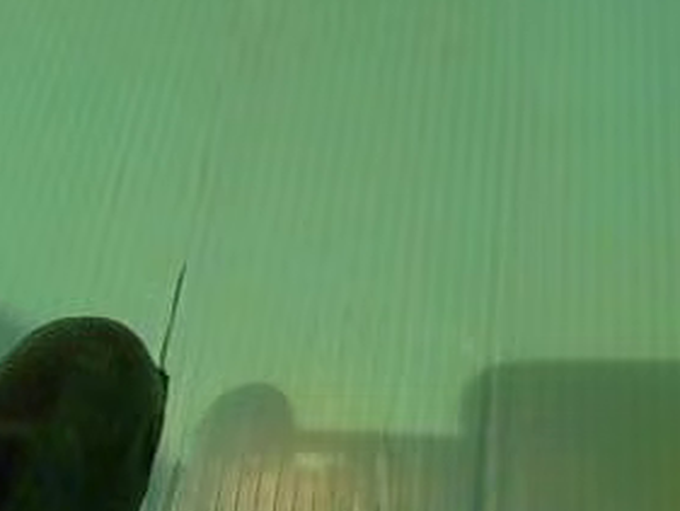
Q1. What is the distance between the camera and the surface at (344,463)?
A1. 0.147 metres

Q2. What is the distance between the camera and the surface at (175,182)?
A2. 0.176 metres

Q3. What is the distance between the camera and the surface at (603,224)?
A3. 0.164 metres

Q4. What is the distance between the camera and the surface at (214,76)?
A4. 0.188 metres

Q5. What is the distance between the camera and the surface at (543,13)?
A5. 0.189 metres

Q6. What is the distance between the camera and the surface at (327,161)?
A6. 0.176 metres

